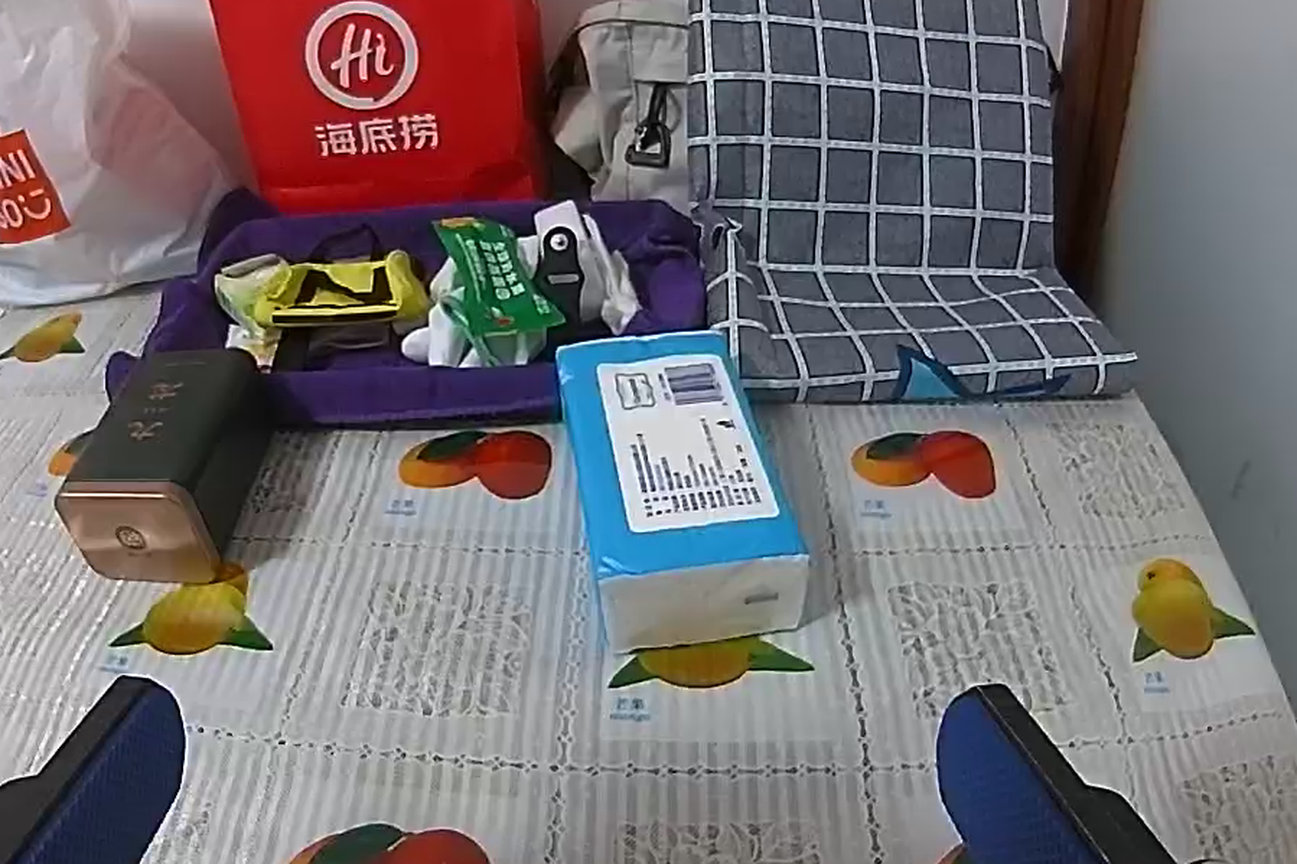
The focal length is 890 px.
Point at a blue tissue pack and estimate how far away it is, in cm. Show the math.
Location: (691, 534)
Edge pixels: (580, 504), (772, 469)
Span in the image = sqrt((772 - 580)**2 + (504 - 469)**2) = 195 px
True span ~ 8.6 cm
Depth = focal length * true span / span in the image = 890 * 8.6 / 195 = 39.3 cm
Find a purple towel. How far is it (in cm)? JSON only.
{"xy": [355, 384], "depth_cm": 49.5}
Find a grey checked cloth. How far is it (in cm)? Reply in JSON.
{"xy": [869, 124], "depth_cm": 55.2}
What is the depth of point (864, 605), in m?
0.393
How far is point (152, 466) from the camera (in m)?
0.405
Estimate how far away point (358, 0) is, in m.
0.565
